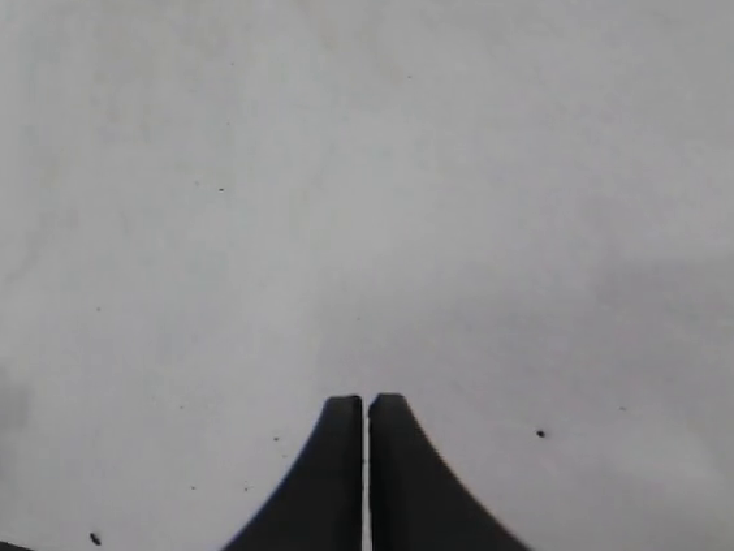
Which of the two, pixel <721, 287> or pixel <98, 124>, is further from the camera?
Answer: Pixel <98, 124>.
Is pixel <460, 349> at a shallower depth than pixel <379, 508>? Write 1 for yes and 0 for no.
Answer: 0
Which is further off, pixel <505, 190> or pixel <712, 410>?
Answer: Pixel <505, 190>.
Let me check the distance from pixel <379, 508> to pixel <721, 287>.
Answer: About 0.099 metres.
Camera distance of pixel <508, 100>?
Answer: About 0.187 metres.
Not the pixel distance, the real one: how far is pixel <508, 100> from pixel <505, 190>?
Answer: About 0.027 metres.
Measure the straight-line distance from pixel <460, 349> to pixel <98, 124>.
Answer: About 0.233 metres.
